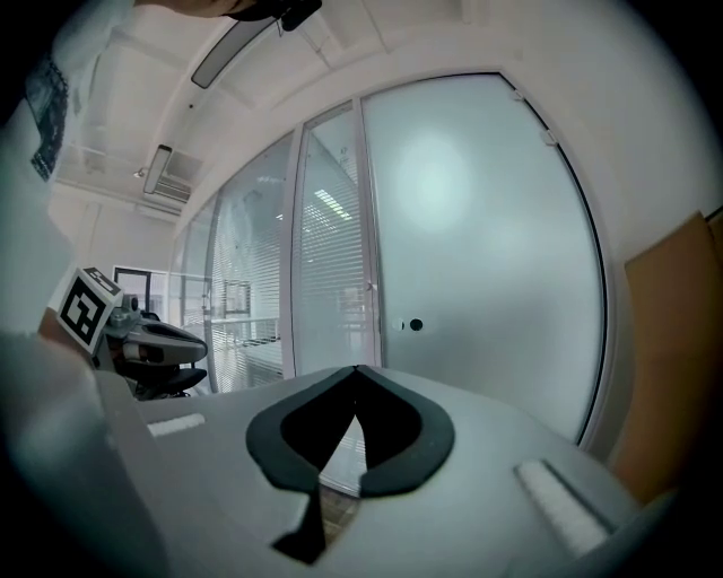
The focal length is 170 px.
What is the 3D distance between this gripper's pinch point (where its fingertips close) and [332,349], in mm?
603

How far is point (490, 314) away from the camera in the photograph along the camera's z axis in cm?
45.6

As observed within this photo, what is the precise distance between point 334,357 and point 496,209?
0.811 meters

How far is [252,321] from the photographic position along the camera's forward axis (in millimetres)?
889

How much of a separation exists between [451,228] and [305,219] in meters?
0.641

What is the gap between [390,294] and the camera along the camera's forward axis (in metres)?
0.597

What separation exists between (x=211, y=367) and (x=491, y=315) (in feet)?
6.379

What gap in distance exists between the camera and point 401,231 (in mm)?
599

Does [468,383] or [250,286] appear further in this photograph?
[250,286]

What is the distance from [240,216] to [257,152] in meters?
0.566

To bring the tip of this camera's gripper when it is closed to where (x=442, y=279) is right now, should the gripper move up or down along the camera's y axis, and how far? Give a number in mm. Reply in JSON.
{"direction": "up", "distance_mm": 66}

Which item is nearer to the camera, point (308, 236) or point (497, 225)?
point (497, 225)

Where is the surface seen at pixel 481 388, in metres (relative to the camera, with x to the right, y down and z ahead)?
(0.396, 0.346, 0.438)

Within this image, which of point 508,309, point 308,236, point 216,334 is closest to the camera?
point 508,309

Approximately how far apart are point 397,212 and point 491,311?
47.4cm

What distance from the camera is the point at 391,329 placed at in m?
0.584

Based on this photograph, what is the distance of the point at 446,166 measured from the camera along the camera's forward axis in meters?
0.540

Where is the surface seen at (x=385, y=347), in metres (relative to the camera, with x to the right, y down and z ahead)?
(0.089, 0.228, 0.585)

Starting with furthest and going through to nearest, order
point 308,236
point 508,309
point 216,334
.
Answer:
point 216,334 → point 308,236 → point 508,309

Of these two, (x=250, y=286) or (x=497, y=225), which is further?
(x=250, y=286)

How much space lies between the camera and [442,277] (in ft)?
1.744

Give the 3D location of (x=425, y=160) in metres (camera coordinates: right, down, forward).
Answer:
(0.259, -0.493, 0.576)

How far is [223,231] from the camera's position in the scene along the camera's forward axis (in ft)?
3.776

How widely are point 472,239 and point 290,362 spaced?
0.904m

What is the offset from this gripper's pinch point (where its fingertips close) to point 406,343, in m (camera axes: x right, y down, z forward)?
(0.163, 0.155, 0.453)

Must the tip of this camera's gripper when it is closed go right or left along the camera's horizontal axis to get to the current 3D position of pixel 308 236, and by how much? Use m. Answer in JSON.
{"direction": "left", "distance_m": 0.233}

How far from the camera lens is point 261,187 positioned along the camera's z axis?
0.980 m
